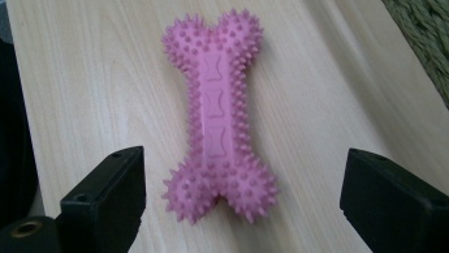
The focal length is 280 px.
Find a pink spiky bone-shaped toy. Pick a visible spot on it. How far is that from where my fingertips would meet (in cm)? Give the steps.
Where the fingertips would meet: at (238, 158), depth: about 11.2 cm
Pink spiky bone-shaped toy: at (212, 52), depth: about 15.6 cm
Ahead = object depth - fingertip depth = 15.6 - 11.2 = 4.4 cm
Right of the fingertips: about -1.0 cm
Down from the fingertips: about -5.6 cm
Total distance = sqrt(ahead^2 + right^2 + down^2) = sqrt(4.4^2 + (-1.0)^2 + (-5.6)^2) = 7.2 cm
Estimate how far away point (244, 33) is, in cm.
15.6
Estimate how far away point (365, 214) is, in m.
0.085
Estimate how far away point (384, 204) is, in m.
0.077
